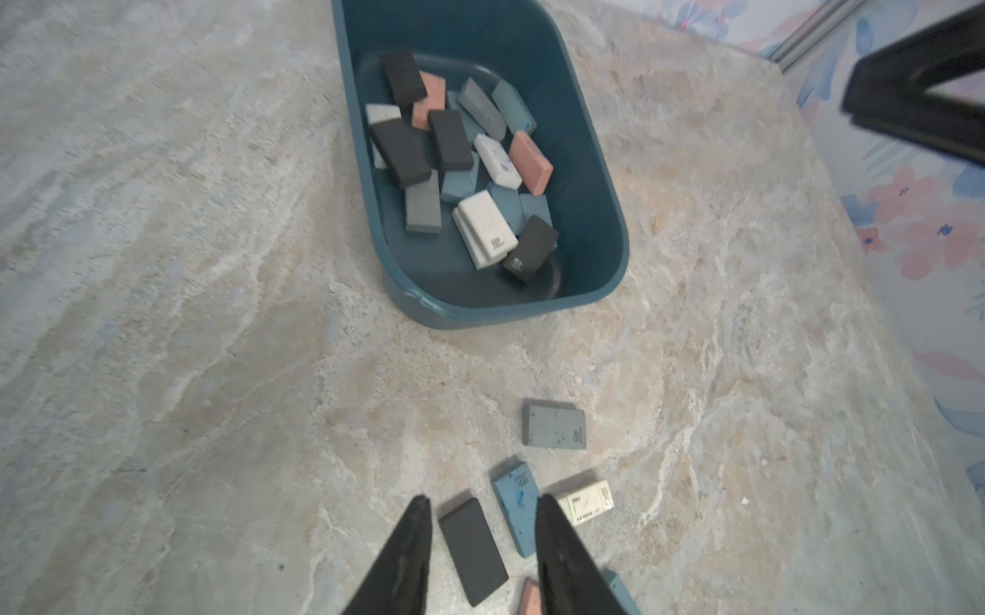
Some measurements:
Question: Is the robot's gripper left of the grey eraser at pixel (552, 426) in this frame? Write 1 for yes and 0 for no.
Answer: 1

Question: gripper too close to the pale blue eraser at pixel (514, 488). which way should it move sideways, left or right?
Answer: Left

Question: what vertical direction in the picture gets the gripper closer to the dark eraser at pixel (480, 569), down or up?
Answer: Down

Question: Toward the grey eraser at pixel (552, 426), does the dark eraser at pixel (480, 569) need to move up or down in the image?
Answer: Up

Question: What is the camera-frame offset (left/right, up/down, forward/back) of the pale blue eraser at pixel (514, 488) relative to the dark eraser at pixel (480, 569)?
Answer: 2.1 cm to the right, 3.4 cm up, 1.8 cm forward

